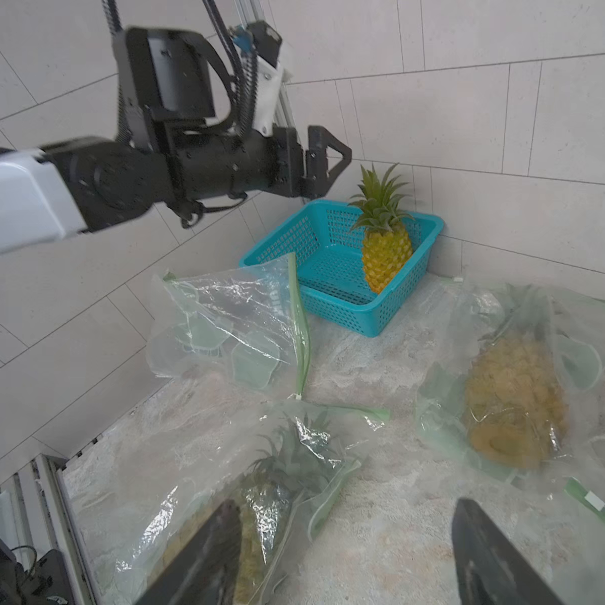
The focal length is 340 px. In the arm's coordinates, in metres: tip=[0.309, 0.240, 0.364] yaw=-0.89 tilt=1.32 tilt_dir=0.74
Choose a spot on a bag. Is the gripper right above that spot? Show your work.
Bag: pixel (506, 394)
Going straight down, the gripper lands: below the image
Offset right in the image ≈ 0.119 m
Offset up in the image ≈ 0.190 m
Image right, in the arm's axes = (cos(yaw), sin(yaw)) = (cos(-0.89), sin(-0.89)) = (0.629, -0.777)
Image up, in the arm's axes = (-sin(yaw), cos(yaw)) = (0.777, 0.629)
Move = offset right · image right + offset up · image up = 0.119 · (0.629, -0.777) + 0.190 · (0.777, 0.629) = (0.222, 0.027) m
New position = tip + move = (0.309, 0.240) + (0.222, 0.027) = (0.531, 0.267) m
Length of the move = √(0.222² + 0.027²) = 0.224 m
Lined up (within 0.02 m)? 0.224 ≥ 0.02, so no
